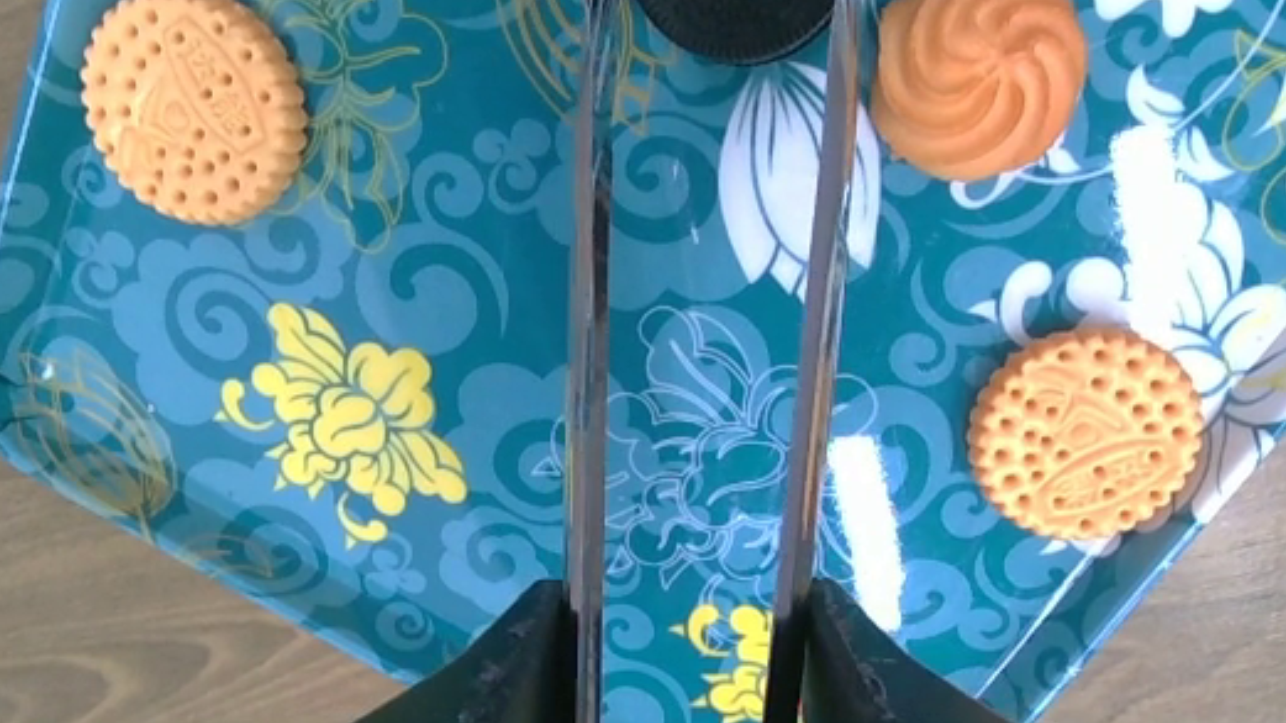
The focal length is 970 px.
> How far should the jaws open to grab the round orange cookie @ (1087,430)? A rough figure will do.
5 centimeters
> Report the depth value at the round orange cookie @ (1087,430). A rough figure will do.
20 centimeters
